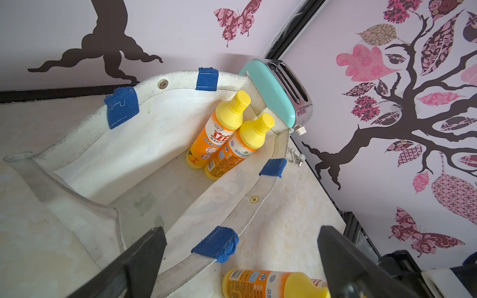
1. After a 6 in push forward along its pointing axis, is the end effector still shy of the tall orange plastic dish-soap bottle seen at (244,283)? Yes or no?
no
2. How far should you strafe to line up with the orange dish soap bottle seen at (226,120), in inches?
left by 0.9 in
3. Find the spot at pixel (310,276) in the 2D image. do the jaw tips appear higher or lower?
higher
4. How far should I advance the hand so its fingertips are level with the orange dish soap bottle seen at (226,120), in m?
about 0.215 m
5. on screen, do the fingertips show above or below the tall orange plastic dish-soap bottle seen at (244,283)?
above
